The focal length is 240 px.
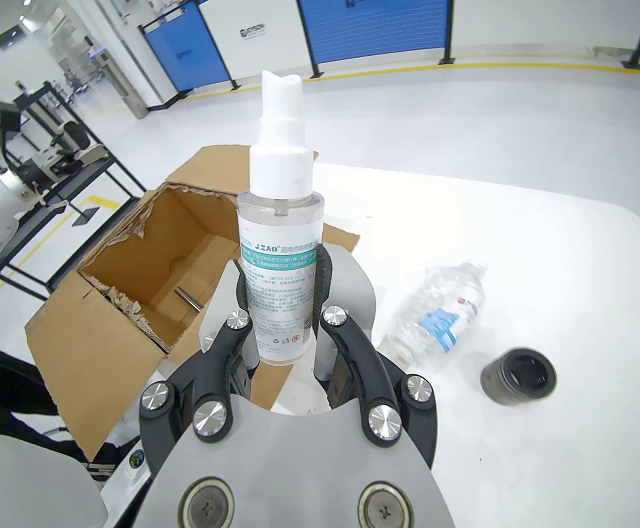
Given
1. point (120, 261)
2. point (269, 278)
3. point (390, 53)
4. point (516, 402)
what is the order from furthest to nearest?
point (390, 53), point (120, 261), point (516, 402), point (269, 278)

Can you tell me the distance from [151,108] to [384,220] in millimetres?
5093

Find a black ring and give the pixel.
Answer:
[519,376]

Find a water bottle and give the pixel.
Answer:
[440,312]

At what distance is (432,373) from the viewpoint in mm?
305

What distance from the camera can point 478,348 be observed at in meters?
0.306

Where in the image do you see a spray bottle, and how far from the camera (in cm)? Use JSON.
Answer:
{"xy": [280, 220], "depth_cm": 9.6}

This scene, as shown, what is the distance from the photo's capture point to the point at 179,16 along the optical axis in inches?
115.58

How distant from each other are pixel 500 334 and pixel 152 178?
117.13 inches

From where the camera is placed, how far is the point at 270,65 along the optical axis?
9.844 ft

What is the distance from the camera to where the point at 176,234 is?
1.705ft

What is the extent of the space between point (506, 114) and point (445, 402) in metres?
2.062

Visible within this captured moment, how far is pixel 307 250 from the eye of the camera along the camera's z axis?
10.7 centimetres

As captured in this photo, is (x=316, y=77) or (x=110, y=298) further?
(x=316, y=77)

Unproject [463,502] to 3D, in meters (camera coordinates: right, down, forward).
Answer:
(0.170, 0.262, 0.227)

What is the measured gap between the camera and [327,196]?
0.557m

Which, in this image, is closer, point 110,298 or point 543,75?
point 110,298

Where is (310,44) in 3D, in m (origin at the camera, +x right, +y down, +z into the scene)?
(0.062, -2.346, 2.573)

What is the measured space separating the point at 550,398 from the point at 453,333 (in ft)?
0.460

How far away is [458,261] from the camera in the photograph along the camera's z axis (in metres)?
0.382
